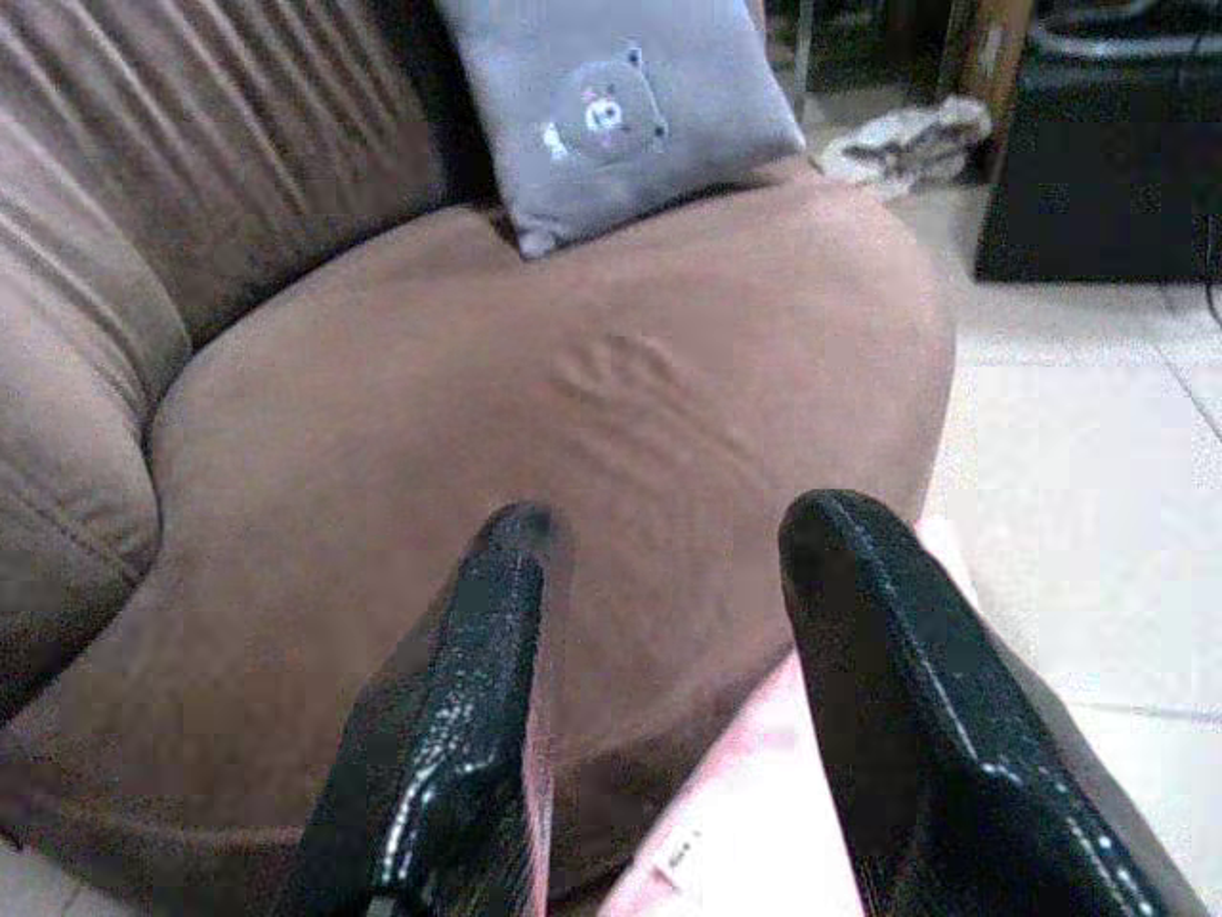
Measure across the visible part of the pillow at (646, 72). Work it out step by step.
True size ≈ 24.0 cm
Opposite edges: (486, 130), (759, 32)
Size in pixels = sqrt((759 - 486)^2 + (130 - 32)^2) = 290 px
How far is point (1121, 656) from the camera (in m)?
0.743
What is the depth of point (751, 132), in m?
0.638
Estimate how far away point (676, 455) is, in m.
0.410
